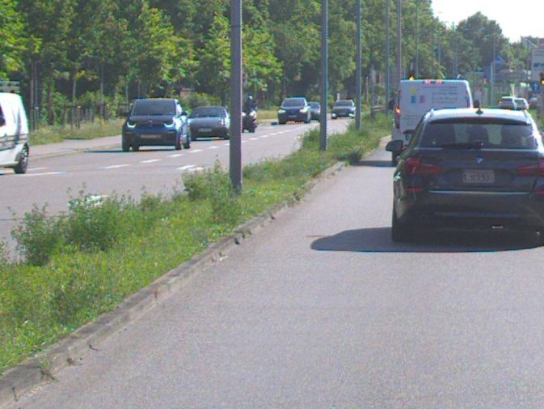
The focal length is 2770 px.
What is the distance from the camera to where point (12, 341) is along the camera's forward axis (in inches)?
610

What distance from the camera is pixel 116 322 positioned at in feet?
60.0

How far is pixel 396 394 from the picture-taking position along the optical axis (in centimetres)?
1461

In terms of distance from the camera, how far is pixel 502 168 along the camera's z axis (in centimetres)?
2858

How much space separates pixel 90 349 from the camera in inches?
639

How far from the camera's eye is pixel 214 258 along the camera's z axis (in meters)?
24.9

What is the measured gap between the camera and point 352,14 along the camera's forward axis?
67.5 metres

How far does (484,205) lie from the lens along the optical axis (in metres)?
28.6
